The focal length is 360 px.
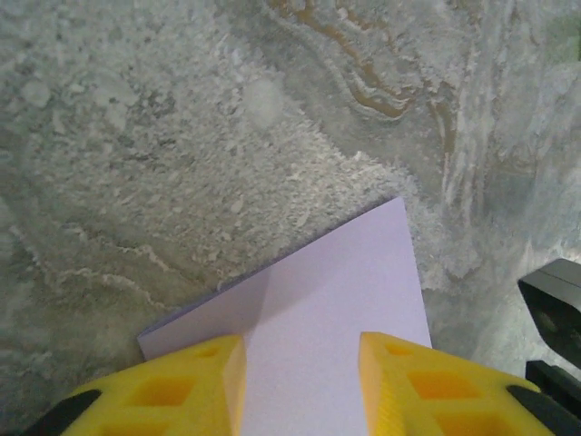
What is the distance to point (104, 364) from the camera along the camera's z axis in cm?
7.5

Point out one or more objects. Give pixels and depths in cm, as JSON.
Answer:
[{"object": "paper", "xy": [336, 300], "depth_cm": 12.0}]

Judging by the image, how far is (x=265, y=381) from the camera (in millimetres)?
106

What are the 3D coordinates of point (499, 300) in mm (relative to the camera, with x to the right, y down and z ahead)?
(133, 53, 229)

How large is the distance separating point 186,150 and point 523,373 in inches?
13.33

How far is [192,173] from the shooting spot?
3.21 inches

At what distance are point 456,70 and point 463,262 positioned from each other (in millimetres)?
94

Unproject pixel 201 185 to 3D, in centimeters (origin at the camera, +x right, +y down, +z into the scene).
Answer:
(-2.2, -0.8, 8.3)

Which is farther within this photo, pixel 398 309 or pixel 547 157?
pixel 547 157

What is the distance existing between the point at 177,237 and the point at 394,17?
0.328 ft

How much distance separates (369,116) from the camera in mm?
117

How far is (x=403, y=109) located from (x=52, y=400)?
0.426ft

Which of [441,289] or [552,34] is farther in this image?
[552,34]

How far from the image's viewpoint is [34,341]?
0.066 metres

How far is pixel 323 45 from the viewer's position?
0.100 metres

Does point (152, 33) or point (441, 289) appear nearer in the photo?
point (152, 33)

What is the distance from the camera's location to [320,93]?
102 mm

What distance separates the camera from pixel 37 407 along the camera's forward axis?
2.70 inches
